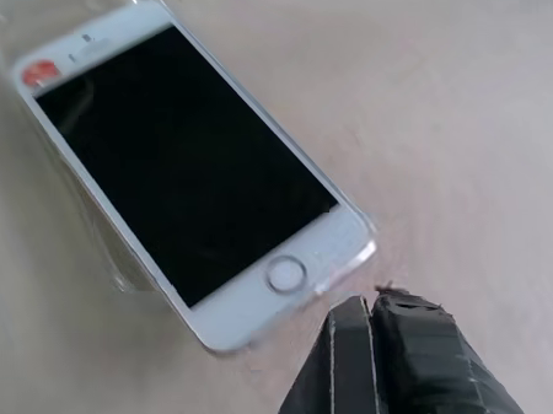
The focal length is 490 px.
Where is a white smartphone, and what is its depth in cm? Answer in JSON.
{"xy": [130, 65], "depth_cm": 16.3}
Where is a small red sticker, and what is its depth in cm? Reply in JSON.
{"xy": [38, 71], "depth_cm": 15.8}
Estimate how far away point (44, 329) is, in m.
0.14
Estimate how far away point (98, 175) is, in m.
0.14
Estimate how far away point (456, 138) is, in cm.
18.3
